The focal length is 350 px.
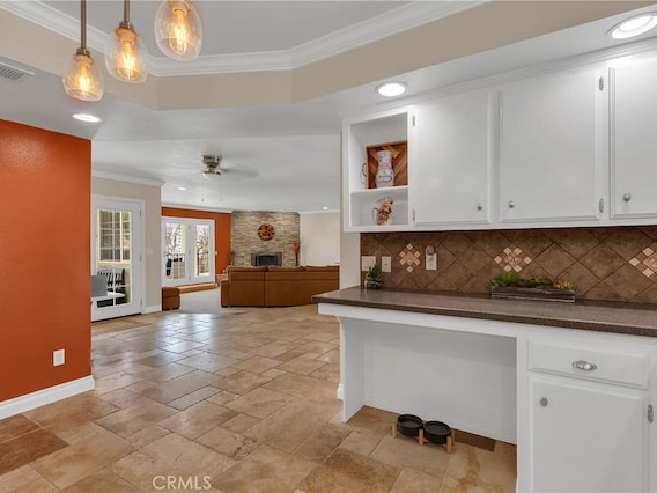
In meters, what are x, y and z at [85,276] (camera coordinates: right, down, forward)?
(-2.19, 0.27, 3.15)

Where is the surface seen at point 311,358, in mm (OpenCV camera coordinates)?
(-189, 1262, 3941)

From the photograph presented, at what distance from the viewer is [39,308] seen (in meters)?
2.85

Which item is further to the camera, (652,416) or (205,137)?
(205,137)

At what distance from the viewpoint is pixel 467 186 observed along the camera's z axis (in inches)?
83.5

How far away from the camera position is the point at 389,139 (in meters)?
2.66

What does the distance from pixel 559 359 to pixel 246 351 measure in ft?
11.3

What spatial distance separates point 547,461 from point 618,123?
5.46 feet

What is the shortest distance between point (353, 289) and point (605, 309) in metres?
1.50

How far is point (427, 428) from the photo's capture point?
2.25m

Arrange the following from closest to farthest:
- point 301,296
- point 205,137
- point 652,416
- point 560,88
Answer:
point 652,416 < point 560,88 < point 205,137 < point 301,296

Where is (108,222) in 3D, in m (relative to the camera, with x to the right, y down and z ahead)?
(-3.82, -0.41, 6.06)

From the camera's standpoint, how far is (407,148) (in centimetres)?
241

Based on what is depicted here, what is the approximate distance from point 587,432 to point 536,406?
203 millimetres

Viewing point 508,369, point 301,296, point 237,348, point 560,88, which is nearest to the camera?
point 560,88

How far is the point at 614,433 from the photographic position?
58.1 inches

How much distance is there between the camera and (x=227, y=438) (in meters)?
2.32

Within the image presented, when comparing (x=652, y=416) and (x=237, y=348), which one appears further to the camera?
(x=237, y=348)

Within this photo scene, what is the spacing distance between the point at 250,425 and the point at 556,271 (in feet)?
7.45

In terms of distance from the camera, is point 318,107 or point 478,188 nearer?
point 478,188

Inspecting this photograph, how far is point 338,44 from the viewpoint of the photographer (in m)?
2.17

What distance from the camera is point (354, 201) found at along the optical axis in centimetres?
268

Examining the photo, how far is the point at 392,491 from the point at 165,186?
279 inches
